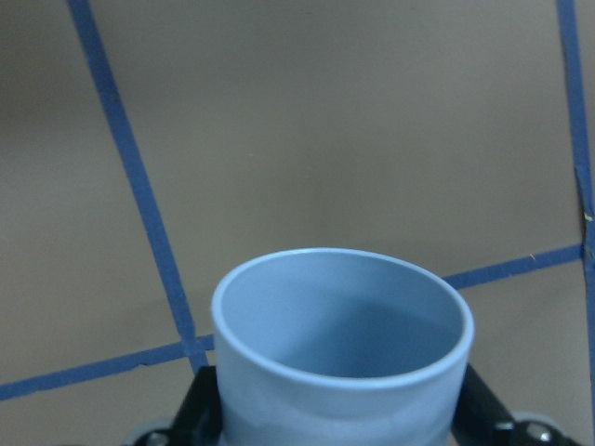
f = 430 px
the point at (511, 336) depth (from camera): 10.5 in
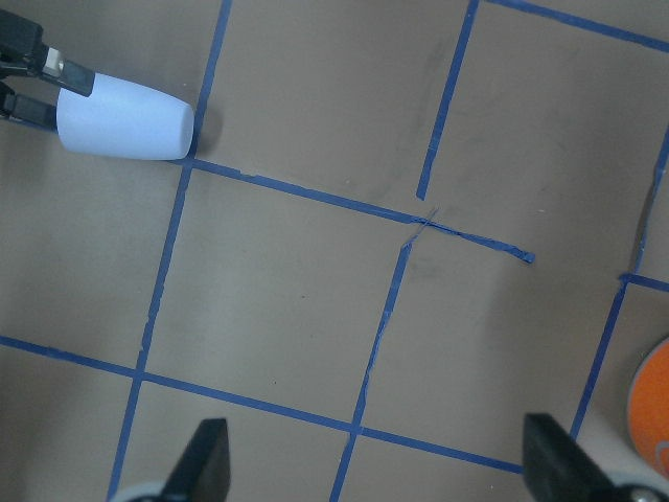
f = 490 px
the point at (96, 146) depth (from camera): 17.8 in
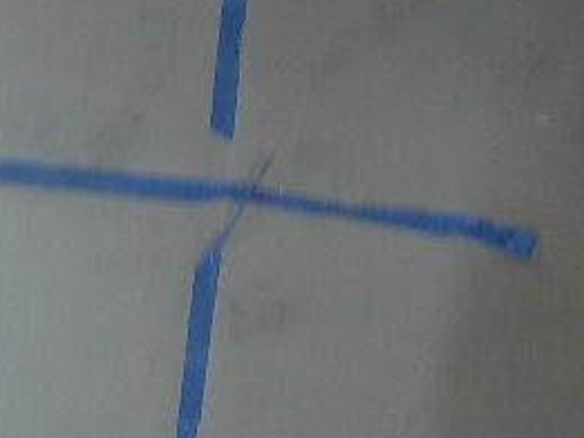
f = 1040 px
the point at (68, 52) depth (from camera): 16.4 in
